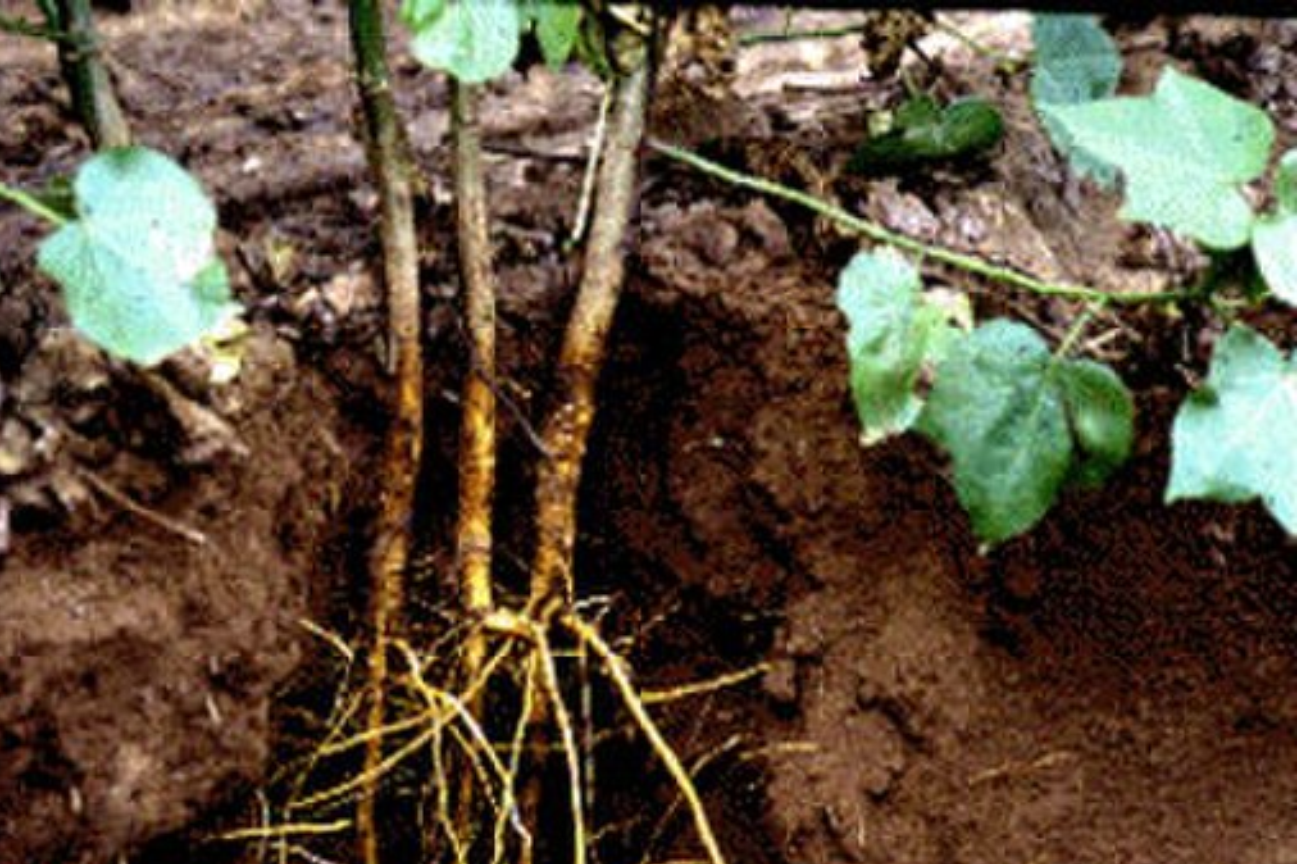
Depth to the point at x=334, y=373, please. I need it in cm. Spell it out. one hundred twenty-four centimetres
Taking 200 centimetres as the threshold, is the green stem located at x=916, y=244 beyond it from the camera? no
How far is the plant stem located at x=590, y=329 from where the picture was taken (cm)? Spell it out. one hundred twenty-four centimetres
